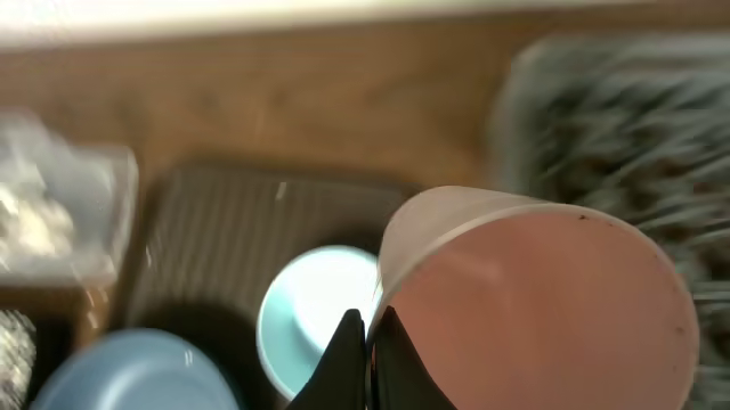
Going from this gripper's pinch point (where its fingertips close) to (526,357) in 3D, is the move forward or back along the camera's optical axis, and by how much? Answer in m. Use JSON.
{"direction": "forward", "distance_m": 0.032}

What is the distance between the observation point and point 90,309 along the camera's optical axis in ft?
1.25

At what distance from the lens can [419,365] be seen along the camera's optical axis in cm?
6.5

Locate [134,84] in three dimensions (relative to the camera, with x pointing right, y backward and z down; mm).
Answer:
(-276, -445, -144)

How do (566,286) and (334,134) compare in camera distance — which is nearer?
(566,286)

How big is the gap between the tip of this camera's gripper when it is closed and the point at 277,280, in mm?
220

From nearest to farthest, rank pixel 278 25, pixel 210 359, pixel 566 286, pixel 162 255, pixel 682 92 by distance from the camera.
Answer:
pixel 566 286, pixel 682 92, pixel 210 359, pixel 162 255, pixel 278 25

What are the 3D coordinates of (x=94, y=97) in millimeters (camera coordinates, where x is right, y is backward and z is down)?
(-330, -452, -131)

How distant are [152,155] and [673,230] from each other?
1.658 feet

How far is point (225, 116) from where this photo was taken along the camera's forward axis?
0.41 meters

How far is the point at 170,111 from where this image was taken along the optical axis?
42.6 centimetres

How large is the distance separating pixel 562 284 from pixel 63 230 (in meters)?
0.47

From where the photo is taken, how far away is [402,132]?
367 millimetres

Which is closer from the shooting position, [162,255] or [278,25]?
[162,255]

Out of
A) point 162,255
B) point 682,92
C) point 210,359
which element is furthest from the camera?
point 162,255

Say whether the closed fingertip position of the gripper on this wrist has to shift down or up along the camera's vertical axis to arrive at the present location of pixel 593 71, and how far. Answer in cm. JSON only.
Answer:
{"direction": "up", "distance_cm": 13.6}

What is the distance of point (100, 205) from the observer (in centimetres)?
40.3

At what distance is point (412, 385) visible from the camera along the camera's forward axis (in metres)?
0.06

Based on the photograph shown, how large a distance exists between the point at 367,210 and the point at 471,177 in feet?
0.33

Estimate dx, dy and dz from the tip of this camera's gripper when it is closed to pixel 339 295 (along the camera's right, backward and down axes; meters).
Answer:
(-0.019, -0.231, 0.046)

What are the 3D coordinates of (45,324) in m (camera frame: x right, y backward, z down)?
(-0.318, -0.368, 0.121)

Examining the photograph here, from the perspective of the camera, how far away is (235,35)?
1.420 feet

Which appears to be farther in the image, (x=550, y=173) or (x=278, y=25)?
(x=278, y=25)

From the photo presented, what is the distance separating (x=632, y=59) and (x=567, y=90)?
0.05 m

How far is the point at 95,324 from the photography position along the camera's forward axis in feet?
1.23

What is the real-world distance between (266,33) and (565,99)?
323mm

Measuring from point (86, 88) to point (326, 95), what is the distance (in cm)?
31.6
